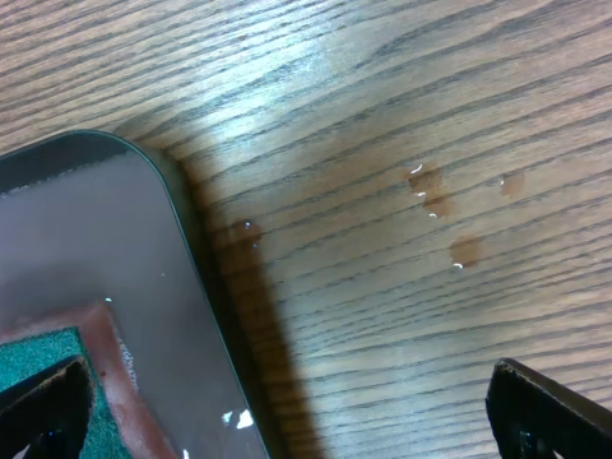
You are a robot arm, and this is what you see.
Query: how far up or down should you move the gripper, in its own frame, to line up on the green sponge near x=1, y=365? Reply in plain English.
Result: Shift 4.9 cm down.
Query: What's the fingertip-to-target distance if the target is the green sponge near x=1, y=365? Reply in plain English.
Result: 13.8 cm, roughly.
